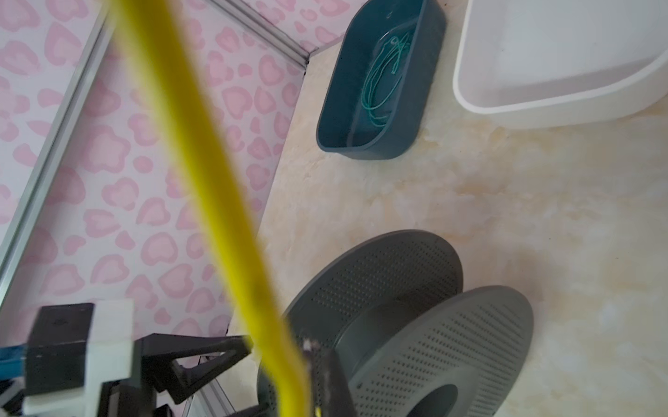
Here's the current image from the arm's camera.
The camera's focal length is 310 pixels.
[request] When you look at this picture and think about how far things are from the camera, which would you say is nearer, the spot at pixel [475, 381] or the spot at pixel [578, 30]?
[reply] the spot at pixel [475, 381]
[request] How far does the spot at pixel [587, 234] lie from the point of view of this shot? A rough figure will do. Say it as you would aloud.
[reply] twenty-seven centimetres
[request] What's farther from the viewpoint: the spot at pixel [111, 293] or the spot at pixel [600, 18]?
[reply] the spot at pixel [111, 293]
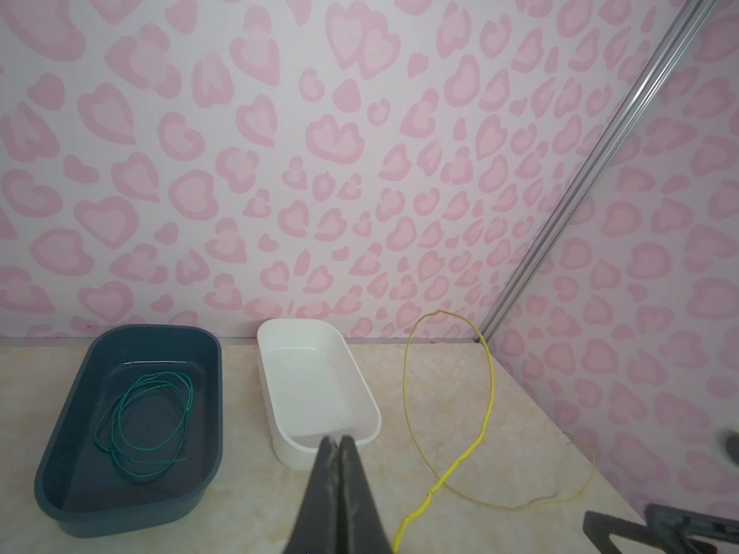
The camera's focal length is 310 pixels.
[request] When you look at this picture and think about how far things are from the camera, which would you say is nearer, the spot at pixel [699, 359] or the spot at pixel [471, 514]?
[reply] the spot at pixel [471, 514]
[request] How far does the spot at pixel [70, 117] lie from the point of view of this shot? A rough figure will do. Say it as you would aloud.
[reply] thirty-four centimetres
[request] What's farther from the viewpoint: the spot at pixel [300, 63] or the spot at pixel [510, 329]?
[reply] the spot at pixel [510, 329]
